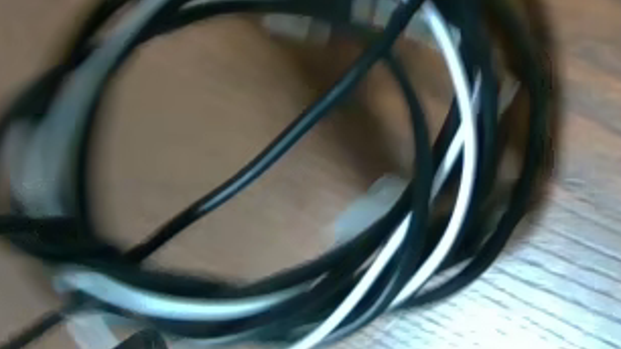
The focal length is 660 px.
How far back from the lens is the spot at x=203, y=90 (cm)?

Somewhere near 25.8 cm.

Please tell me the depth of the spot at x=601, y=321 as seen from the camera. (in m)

About 0.172 m.

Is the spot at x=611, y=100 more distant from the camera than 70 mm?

Yes.

